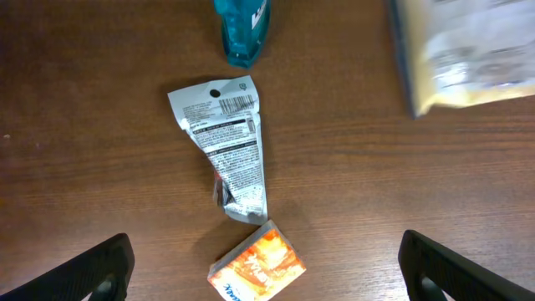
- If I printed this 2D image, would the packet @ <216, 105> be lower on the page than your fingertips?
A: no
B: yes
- A
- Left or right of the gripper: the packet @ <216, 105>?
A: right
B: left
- B
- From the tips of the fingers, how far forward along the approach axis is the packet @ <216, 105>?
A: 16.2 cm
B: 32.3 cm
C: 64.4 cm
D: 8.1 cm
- A
